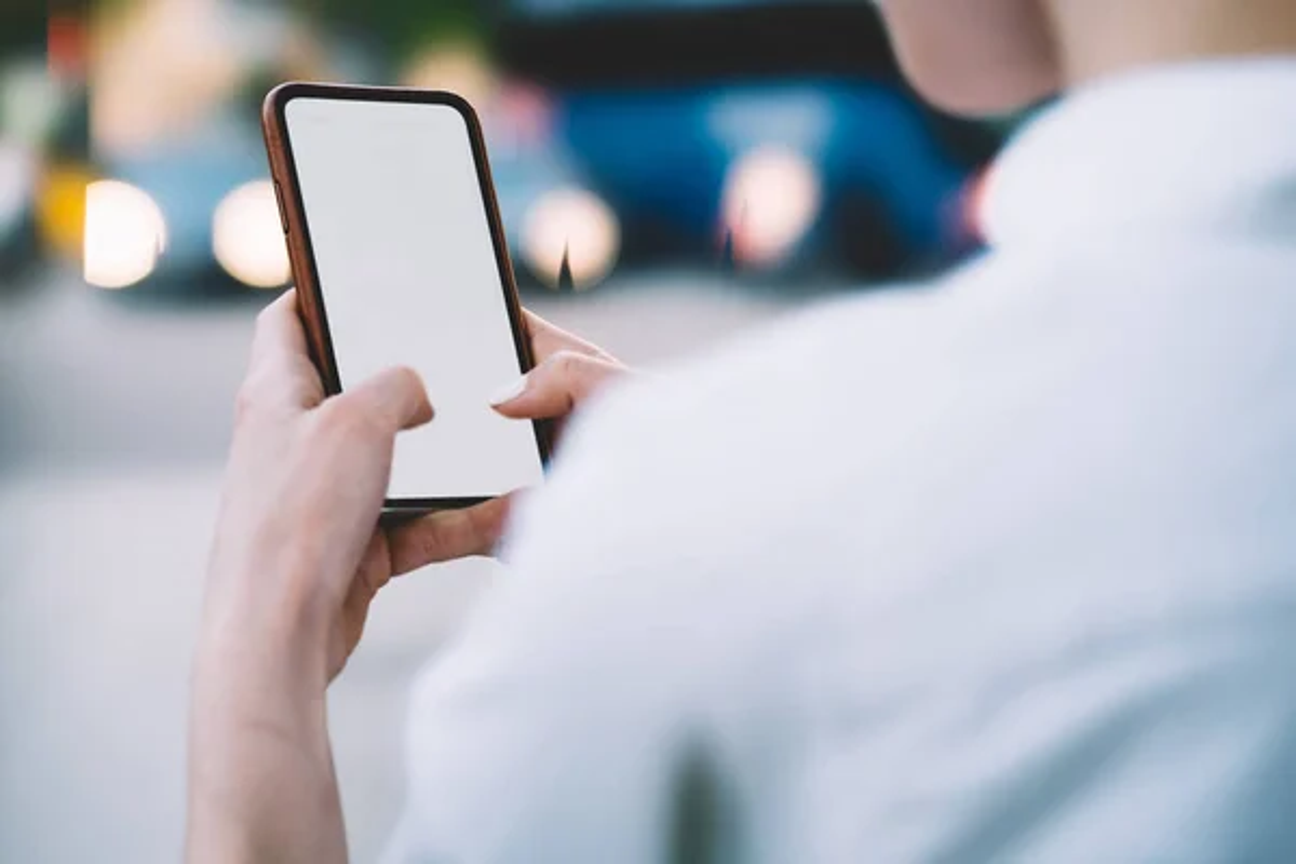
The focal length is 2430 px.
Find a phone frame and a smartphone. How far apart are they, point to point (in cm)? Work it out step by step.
Phone frame: at (305, 247), depth ≈ 76.6 cm
Smartphone: at (409, 275), depth ≈ 80.0 cm
Difference across the image ≈ 3.0 cm
Depth difference = 80.0 - 76.6 = 3.4 cm
Distance = √(difference across the image² + depth difference²) = √(3.0² + 3.4²) = 4.5 cm
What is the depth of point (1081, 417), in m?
0.490
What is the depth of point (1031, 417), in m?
0.491
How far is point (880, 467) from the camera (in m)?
0.489
